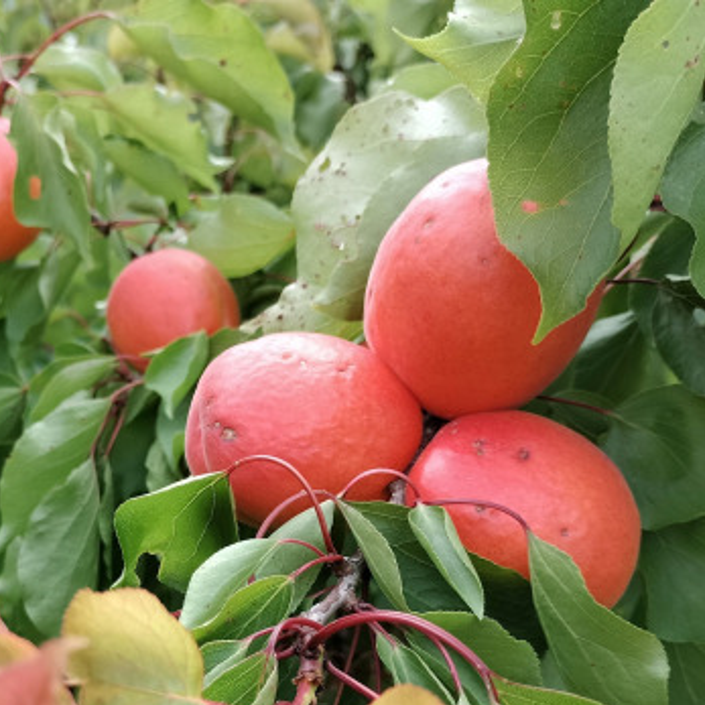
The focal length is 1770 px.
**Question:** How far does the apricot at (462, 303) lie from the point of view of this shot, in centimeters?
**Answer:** about 35.7 cm

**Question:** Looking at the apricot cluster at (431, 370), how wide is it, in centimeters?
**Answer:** about 8.5 cm

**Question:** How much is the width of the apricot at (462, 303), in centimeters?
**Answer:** about 4.7 cm

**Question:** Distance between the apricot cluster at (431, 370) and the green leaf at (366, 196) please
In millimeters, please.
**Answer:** about 85 mm

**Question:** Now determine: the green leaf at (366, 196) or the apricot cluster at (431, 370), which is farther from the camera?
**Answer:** the green leaf

